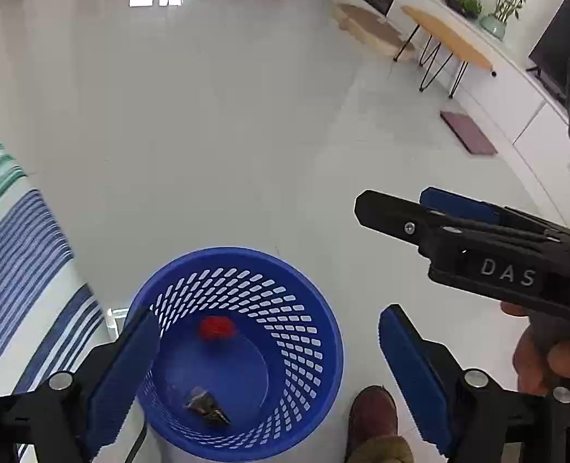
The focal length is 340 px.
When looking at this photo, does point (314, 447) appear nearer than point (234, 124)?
Yes

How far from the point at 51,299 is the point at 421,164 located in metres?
1.156

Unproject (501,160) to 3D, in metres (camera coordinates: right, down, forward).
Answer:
(1.046, -0.337, 1.351)

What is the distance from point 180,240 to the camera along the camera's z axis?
0.679 m

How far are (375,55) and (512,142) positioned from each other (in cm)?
83.0

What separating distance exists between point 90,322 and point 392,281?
2.430 feet

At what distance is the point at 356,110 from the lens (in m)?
1.155

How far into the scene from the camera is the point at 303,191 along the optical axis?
0.852m

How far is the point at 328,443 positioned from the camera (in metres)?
0.530

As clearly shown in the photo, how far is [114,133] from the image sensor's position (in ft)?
2.598

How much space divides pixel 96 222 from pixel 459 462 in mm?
740

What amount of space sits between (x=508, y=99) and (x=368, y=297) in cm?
130.9

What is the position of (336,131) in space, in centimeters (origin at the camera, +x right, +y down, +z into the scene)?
(16.9, -32.2, 104.4)

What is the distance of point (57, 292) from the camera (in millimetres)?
127

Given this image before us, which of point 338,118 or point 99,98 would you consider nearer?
point 99,98

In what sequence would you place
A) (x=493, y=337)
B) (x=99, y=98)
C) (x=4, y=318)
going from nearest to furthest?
(x=4, y=318)
(x=493, y=337)
(x=99, y=98)

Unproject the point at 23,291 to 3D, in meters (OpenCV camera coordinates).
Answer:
(-0.122, 0.029, 0.121)

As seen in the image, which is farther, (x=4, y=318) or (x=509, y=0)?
(x=509, y=0)

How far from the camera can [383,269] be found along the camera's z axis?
789mm

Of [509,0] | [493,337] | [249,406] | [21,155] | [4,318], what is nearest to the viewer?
[4,318]

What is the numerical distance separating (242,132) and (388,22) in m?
1.652

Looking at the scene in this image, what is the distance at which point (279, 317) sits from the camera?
48.6cm

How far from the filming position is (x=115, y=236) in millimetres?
637
